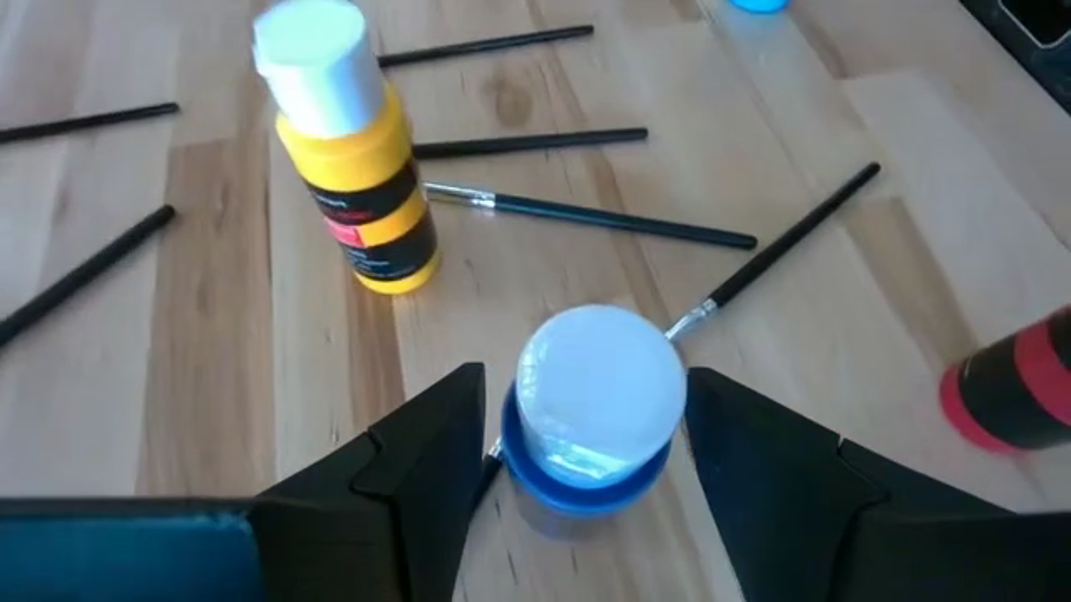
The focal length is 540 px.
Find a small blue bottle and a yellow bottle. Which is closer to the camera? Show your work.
Small blue bottle: pixel (596, 417), depth ≈ 8.3 cm
Yellow bottle: pixel (362, 159), depth ≈ 14.1 cm
Comparison: 8.3 < 14.1
Answer: small blue bottle
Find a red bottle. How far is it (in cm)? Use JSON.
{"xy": [1013, 385], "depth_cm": 15.6}
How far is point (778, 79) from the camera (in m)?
0.26
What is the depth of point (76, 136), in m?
0.24
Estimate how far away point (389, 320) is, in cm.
19.8
